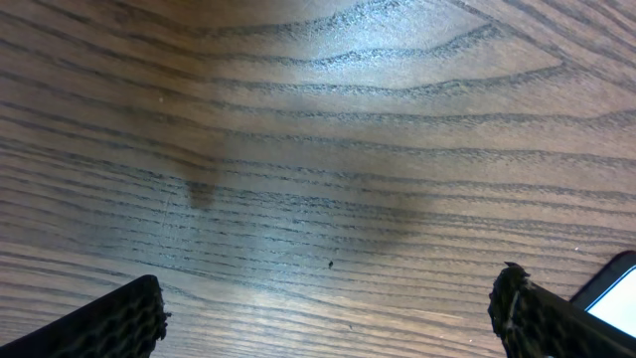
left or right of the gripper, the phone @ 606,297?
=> right
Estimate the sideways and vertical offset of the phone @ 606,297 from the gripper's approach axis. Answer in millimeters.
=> right: 146 mm; down: 52 mm
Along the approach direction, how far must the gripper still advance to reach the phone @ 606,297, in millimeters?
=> approximately 48 mm
